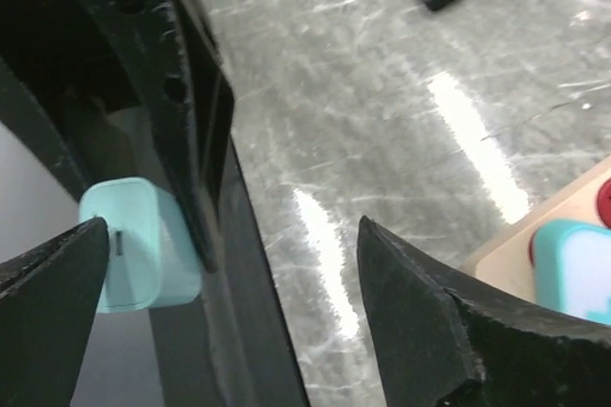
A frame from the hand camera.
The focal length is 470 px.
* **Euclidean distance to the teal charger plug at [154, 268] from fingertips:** 2.6 centimetres
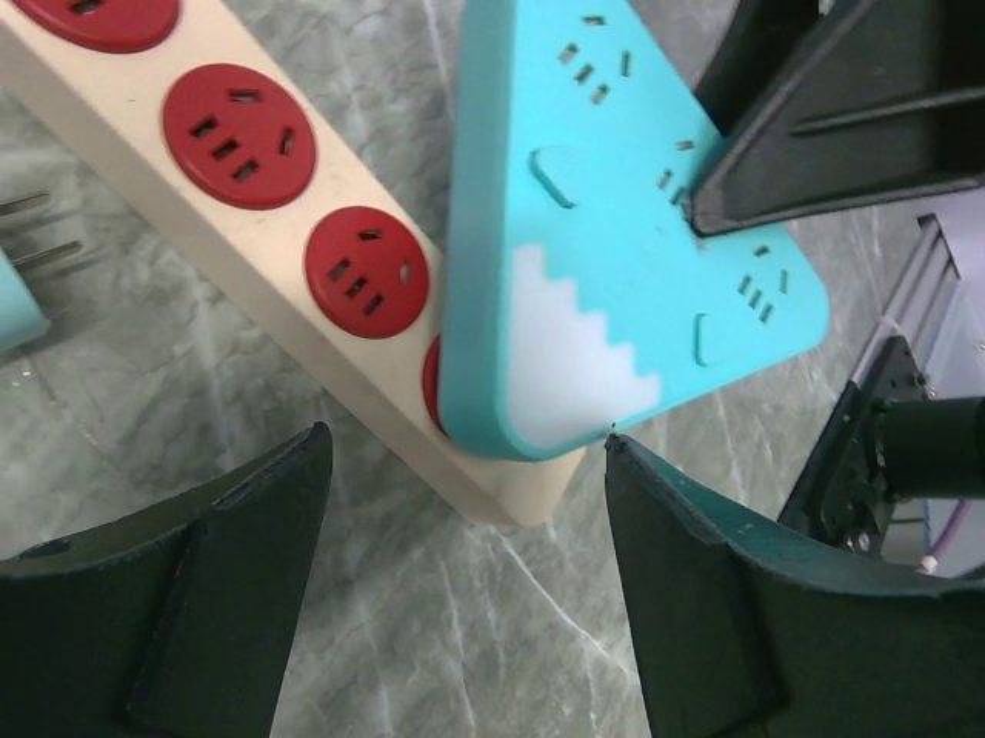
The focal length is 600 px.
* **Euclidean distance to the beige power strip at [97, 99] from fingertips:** 11.2 centimetres
